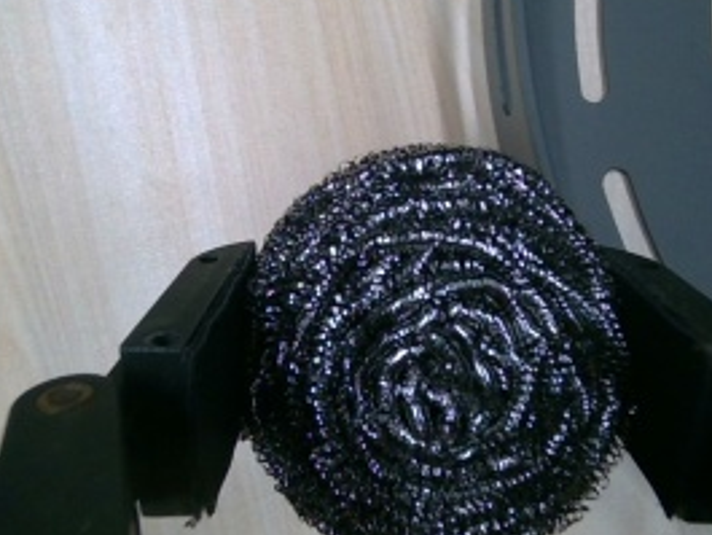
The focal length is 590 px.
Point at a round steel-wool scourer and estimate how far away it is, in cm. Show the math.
Pixel: (436, 423)
Edge pixels: (261, 352), (624, 352)
Size in the image = 624 - 261 = 363 px
Actual size: about 4.5 cm
Distance = focal length * actual size / size in the image = 590 * 4.5 / 363 = 7.3 cm
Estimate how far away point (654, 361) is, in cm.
7.4
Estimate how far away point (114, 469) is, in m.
0.05
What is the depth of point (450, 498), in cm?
7.0
